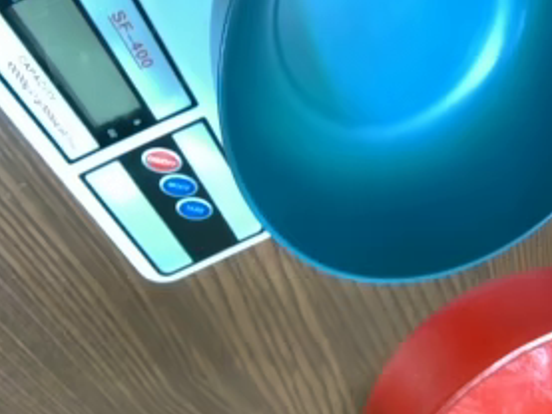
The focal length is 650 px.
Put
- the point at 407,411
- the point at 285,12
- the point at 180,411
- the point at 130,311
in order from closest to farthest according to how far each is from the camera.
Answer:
the point at 407,411 < the point at 285,12 < the point at 130,311 < the point at 180,411

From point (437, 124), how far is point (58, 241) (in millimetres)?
177

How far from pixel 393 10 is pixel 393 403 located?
20.1 centimetres

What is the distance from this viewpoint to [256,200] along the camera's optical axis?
0.680 feet

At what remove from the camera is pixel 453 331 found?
8.9 centimetres

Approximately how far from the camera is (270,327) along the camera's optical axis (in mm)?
383

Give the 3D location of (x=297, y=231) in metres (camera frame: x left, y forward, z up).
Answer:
(-0.008, 0.227, -0.009)

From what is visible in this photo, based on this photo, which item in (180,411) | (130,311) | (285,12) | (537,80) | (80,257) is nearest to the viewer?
(285,12)

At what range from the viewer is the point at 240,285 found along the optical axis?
0.36 metres

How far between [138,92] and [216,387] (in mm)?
202

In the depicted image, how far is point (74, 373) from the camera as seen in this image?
0.35 metres

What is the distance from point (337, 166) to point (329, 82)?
0.03 meters

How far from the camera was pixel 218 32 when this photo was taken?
0.591 feet

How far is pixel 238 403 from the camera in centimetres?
40.9

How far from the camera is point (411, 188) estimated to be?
27.7cm

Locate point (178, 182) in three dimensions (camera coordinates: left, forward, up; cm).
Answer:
(4.0, 28.8, 1.0)

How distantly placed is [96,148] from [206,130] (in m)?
0.04

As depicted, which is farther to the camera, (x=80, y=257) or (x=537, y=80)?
(x=80, y=257)

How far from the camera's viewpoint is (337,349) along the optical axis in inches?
16.36

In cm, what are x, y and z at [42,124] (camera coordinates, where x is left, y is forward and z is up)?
(8.5, 26.1, 3.0)

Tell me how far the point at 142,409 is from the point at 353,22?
0.25 m

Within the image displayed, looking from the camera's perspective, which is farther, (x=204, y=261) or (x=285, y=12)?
(x=204, y=261)

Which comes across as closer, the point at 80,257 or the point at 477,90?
the point at 477,90
